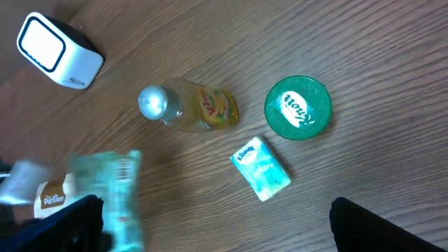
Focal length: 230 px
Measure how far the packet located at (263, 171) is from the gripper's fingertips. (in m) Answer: Roughly 0.209 meters.
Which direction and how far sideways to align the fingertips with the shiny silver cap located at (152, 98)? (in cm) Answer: 6.1 centimeters left.
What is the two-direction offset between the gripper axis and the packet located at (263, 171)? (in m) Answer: 0.053 meters right and 0.107 meters down.
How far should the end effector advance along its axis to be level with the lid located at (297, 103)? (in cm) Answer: Roughly 14.0 centimeters.
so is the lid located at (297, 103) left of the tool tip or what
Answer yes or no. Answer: No.
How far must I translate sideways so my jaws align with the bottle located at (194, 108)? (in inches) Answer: 1.1 inches left.
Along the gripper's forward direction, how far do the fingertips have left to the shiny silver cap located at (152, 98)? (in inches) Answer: Roughly 4.6 inches.
